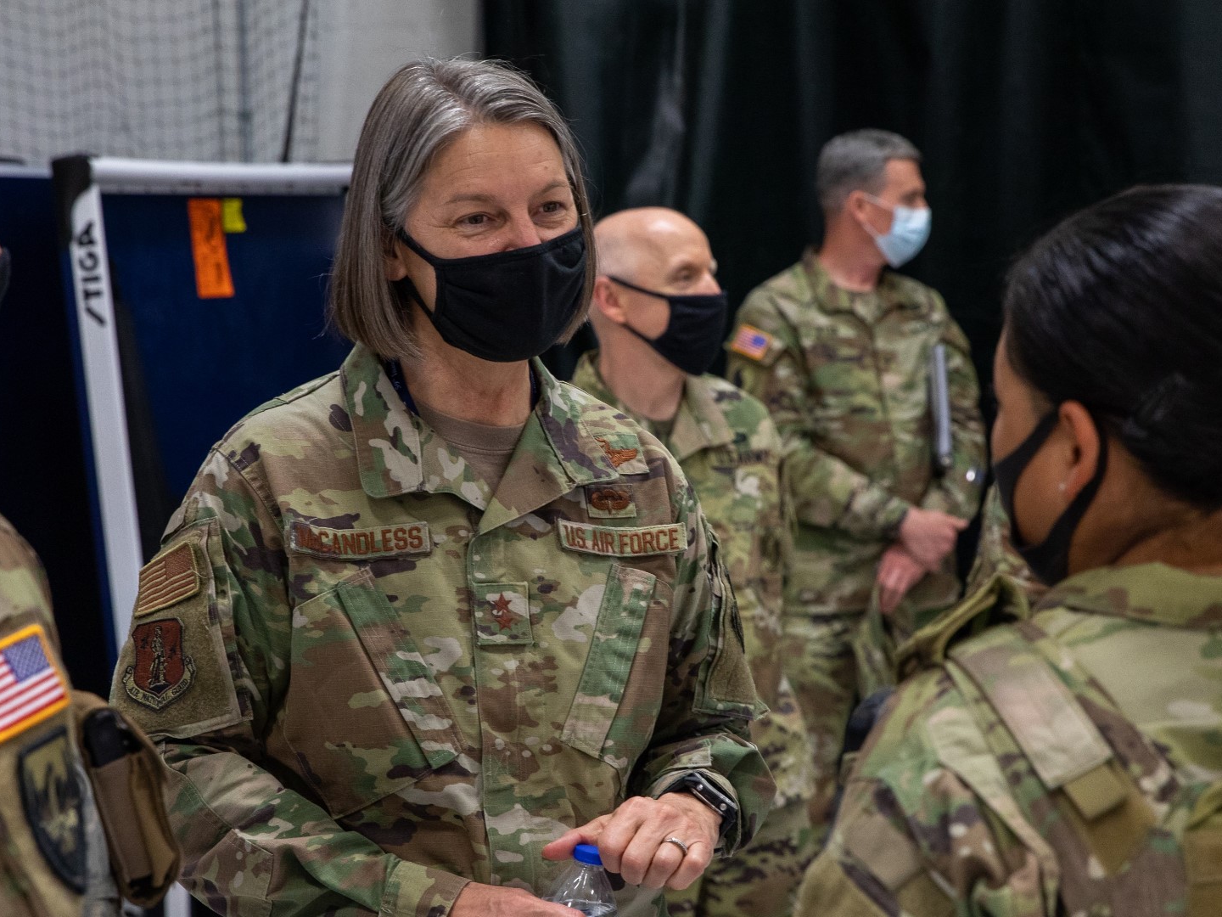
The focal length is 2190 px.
Where along the depth axis is the uniform sleeve pocket at (15, 754), counting from the camera? Reply in plain English.
I'd say 4.8 ft.
The man with short gray hair at (861, 433) — depth? Reply in plain English.
Maybe 13.0 ft.
